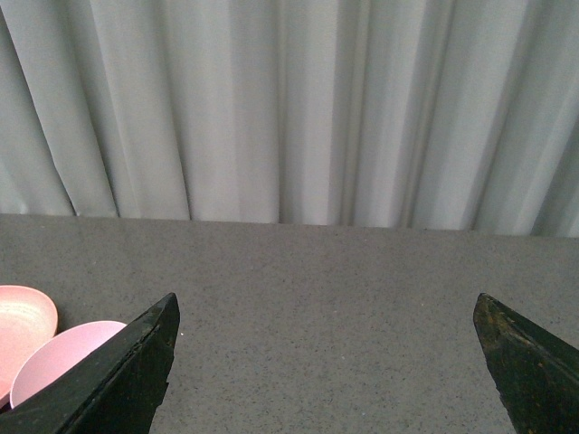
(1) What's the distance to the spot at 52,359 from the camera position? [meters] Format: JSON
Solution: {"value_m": 0.383}
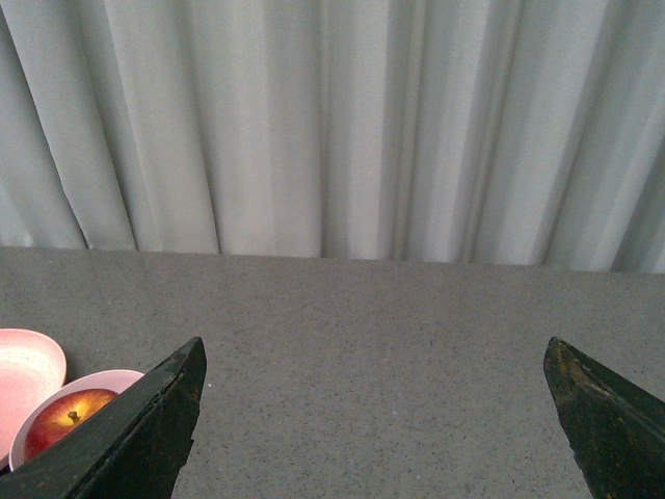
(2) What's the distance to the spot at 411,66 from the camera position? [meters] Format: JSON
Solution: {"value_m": 0.579}
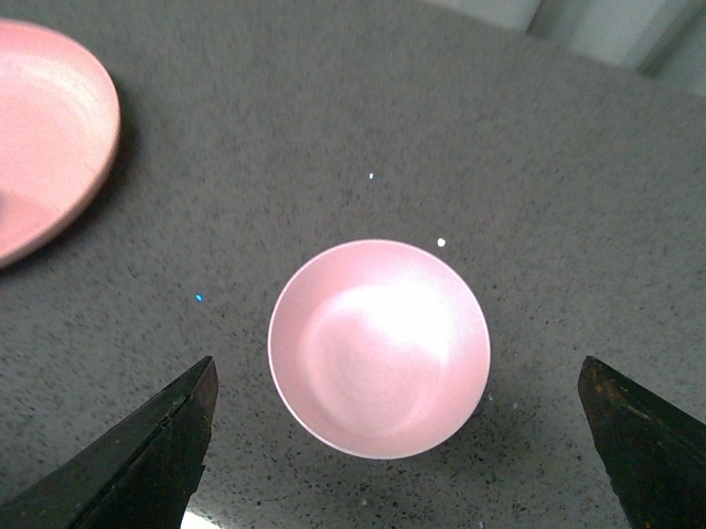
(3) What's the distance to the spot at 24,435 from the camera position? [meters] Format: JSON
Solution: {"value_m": 0.245}
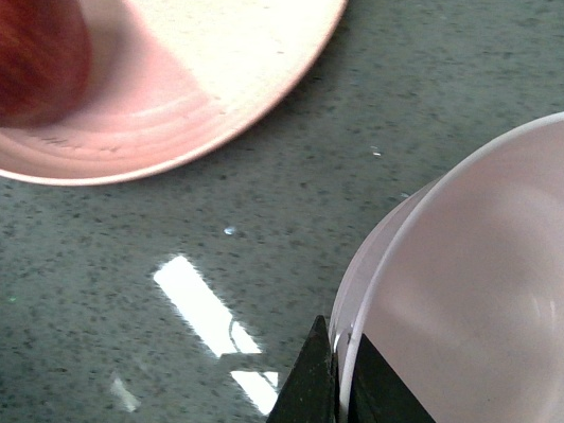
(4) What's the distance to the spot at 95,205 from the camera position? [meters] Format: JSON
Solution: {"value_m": 0.194}
